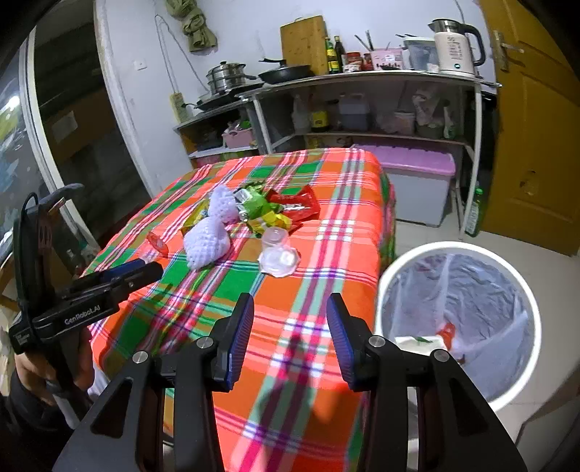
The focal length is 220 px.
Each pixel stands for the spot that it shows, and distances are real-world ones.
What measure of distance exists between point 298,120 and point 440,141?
0.81 metres

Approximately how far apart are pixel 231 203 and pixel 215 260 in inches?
3.56

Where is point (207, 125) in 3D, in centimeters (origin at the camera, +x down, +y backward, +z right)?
(-83.0, -133.6, -57.1)

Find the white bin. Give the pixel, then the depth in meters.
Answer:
(384, 283), 0.250 meters

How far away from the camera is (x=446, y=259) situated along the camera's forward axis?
27.3cm

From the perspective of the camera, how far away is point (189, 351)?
7.0 cm

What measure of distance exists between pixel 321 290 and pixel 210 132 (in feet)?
4.93

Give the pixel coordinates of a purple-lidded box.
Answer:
(416, 163)

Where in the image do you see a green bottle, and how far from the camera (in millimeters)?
[473, 214], 748 millimeters

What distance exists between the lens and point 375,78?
2.216 ft

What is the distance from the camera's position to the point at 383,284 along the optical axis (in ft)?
0.82

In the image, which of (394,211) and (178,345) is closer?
(178,345)

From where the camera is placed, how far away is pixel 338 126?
1134 millimetres

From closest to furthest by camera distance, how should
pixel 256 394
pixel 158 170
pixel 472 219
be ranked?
pixel 256 394 < pixel 472 219 < pixel 158 170

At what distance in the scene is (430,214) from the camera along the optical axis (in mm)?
896

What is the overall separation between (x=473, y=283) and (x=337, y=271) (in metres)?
0.25

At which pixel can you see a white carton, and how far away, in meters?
[416, 340], 0.284 meters

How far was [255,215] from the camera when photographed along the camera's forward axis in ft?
0.98

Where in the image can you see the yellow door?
(536, 126)

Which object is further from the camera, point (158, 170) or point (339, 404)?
point (158, 170)

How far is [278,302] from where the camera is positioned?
0.21m

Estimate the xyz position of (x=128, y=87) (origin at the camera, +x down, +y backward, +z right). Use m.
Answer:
(-1.016, -0.884, -1.038)
